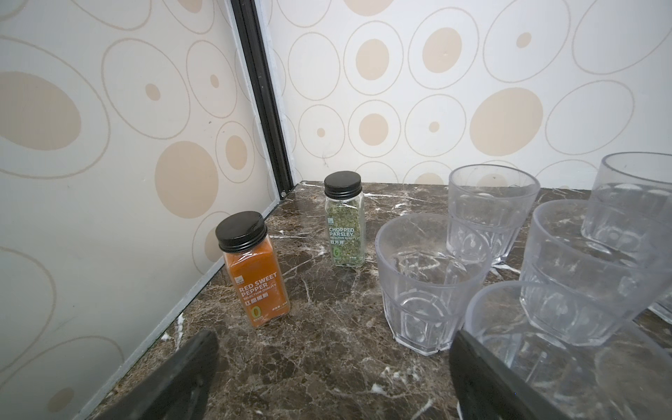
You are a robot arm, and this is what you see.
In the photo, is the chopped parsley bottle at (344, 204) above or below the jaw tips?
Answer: The chopped parsley bottle at (344, 204) appears above the jaw tips in the photo.
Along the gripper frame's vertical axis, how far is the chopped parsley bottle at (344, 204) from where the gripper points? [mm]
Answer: It's 23 millimeters down in the gripper's frame.
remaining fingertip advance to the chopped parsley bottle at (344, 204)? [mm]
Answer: 171 millimeters forward.
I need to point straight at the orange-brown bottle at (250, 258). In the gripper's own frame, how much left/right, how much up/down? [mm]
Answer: Shift 70 millimeters left and 40 millimeters down.
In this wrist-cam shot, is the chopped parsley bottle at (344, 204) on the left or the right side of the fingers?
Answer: Looks like right.
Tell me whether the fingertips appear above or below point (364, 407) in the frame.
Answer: In the frame, the fingertips are above point (364, 407).
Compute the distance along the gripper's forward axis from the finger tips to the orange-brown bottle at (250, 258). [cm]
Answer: Roughly 10.5 centimeters.
